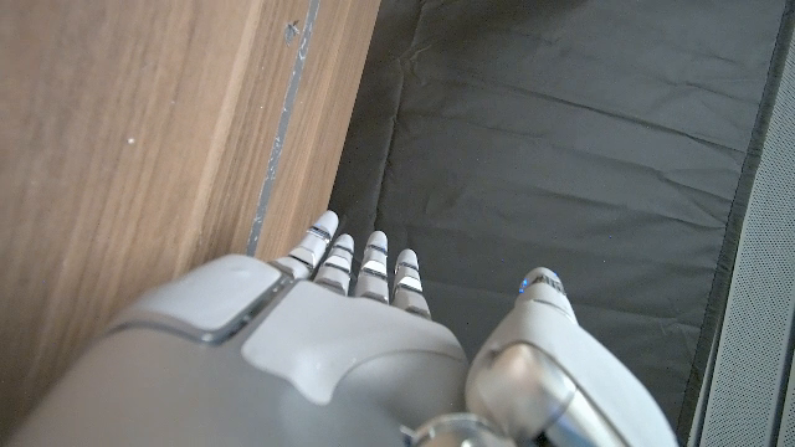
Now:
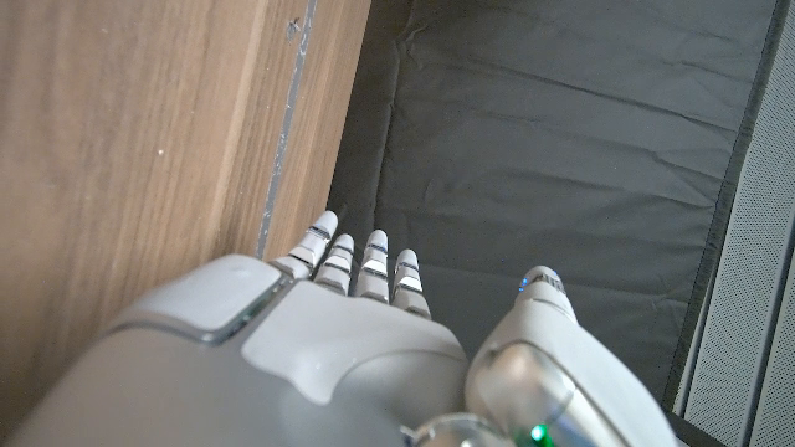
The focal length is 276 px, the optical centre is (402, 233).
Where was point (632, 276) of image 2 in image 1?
[641, 298]
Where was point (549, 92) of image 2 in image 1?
[553, 109]
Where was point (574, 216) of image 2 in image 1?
[579, 234]
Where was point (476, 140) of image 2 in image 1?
[478, 155]
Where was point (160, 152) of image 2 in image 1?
[131, 140]
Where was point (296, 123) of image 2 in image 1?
[293, 128]
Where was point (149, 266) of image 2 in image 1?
[112, 266]
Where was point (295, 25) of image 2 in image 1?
[294, 27]
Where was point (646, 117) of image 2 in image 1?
[651, 136]
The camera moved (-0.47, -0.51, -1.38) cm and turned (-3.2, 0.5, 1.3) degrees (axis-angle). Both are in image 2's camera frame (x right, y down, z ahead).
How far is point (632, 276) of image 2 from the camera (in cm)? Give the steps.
Same point in image 1: (641, 298)
Lens distortion: small
Corrected for the turn = (641, 298) rotated by (3.2, -0.5, -1.3) degrees = (635, 276)
Parallax in x = 635 − 632 = 3 px, too small to triangulate
Depth ≈ 60.5 cm
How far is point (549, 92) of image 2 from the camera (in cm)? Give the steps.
Same point in image 1: (553, 109)
Lens distortion: small, but non-square pixels can throw off triangulation
Depth ≈ 56.1 cm
